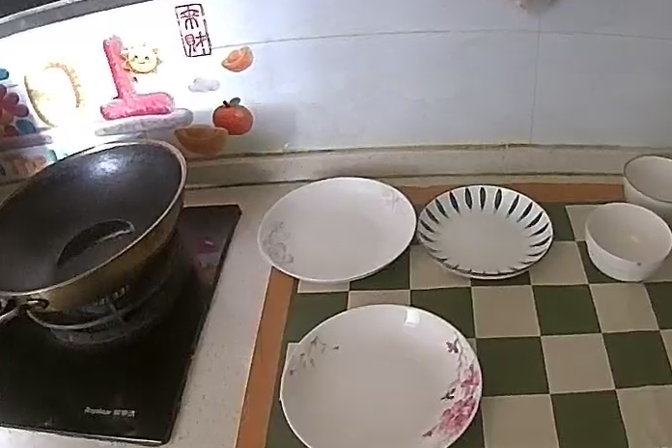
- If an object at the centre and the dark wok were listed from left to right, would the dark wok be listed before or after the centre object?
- Before.
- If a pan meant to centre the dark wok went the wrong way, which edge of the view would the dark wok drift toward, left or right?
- Left.
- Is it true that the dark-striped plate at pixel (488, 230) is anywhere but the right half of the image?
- No.
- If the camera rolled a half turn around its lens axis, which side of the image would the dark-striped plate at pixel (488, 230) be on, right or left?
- Left.
